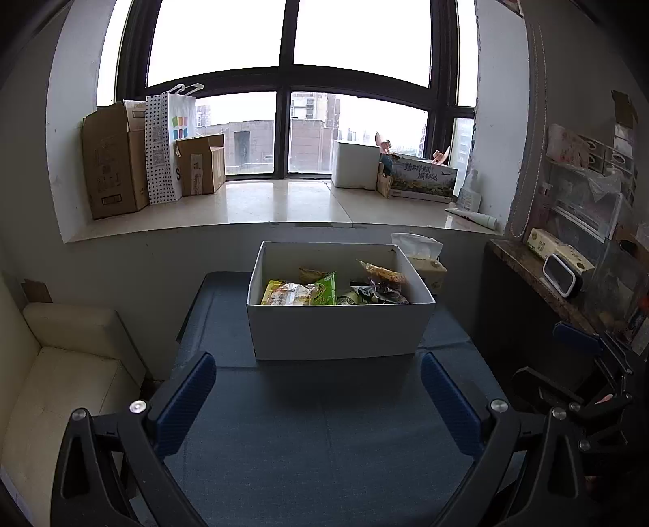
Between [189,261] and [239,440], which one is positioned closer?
[239,440]

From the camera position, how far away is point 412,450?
0.27 meters

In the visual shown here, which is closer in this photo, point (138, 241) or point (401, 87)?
point (138, 241)

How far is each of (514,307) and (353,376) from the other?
1.00 m

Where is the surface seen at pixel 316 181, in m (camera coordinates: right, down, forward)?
(-0.019, -0.422, 0.996)

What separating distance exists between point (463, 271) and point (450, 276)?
2.28 inches

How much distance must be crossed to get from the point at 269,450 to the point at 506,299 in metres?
1.07

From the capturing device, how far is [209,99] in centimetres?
78.7

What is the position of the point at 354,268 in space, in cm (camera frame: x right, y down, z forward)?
(7.4, -2.9, 54.7)

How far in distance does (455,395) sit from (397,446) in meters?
0.28

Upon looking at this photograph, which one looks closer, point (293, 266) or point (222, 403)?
point (222, 403)

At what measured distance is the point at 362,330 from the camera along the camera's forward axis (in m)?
0.38

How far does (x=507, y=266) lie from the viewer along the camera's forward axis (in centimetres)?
75.7

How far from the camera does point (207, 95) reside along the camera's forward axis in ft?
2.49

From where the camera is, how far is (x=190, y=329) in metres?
0.44

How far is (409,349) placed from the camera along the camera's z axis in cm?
41.6

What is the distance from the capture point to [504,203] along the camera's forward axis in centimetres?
65.1

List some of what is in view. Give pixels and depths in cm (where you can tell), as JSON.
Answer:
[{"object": "counter", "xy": [324, 438], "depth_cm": 29.2}, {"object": "sofa", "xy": [61, 372]}, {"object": "paper bag", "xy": [168, 148], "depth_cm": 62.0}, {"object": "windowsill", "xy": [280, 211], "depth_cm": 64.2}, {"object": "foam box", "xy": [355, 163], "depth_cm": 85.9}, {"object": "printed carton", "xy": [423, 183], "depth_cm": 86.0}]
